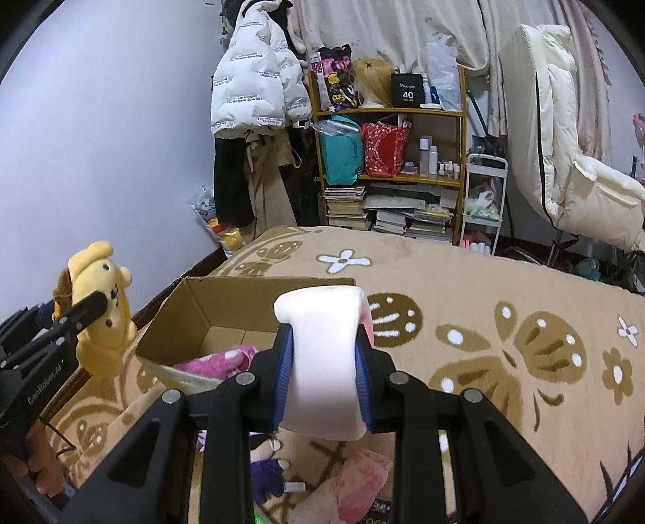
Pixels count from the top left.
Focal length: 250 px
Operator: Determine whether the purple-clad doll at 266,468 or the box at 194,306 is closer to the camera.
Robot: the purple-clad doll
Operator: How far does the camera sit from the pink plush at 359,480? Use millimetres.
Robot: 170 mm
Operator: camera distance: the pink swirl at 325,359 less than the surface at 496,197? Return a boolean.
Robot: true
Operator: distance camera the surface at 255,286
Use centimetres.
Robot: 31.4 cm
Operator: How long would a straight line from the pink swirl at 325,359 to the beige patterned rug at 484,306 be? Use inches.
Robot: 15.0 in
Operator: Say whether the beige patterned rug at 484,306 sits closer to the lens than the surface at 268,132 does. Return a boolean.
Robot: true
